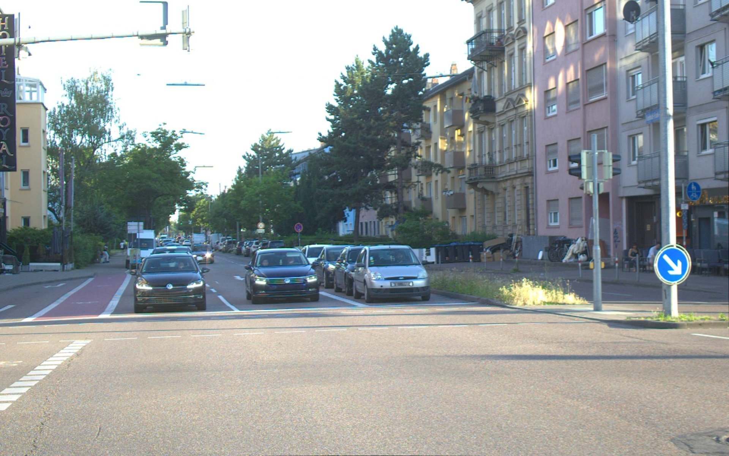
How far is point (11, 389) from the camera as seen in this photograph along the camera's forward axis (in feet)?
39.2

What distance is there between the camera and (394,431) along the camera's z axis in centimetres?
914

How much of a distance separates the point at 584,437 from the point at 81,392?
16.1ft

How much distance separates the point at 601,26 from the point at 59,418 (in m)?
53.1

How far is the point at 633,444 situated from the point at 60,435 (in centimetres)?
403

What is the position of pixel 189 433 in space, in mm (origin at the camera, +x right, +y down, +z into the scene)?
(-1220, 1472, 9194)

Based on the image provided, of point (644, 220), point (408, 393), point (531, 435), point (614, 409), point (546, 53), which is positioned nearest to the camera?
point (531, 435)

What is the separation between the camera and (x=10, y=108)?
71036mm

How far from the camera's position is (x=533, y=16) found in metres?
71.3

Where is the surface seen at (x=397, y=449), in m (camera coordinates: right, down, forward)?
(0.23, 1.46, 8.48)

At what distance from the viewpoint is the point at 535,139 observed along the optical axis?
71.1 metres

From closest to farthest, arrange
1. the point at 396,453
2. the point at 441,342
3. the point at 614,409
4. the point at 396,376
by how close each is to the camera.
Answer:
the point at 396,453 < the point at 614,409 < the point at 396,376 < the point at 441,342

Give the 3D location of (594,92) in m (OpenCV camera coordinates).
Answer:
(10.95, -6.14, 61.45)

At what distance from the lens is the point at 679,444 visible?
27.6ft

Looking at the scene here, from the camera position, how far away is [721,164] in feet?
151

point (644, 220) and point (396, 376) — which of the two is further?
point (644, 220)

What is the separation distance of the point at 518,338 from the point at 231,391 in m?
6.07

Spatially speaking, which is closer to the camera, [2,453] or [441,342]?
[2,453]

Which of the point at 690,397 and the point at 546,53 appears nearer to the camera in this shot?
the point at 690,397

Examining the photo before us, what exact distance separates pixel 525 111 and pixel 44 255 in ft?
93.2

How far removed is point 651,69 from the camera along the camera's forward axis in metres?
54.1

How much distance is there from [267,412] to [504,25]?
229 feet

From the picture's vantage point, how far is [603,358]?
1355 cm
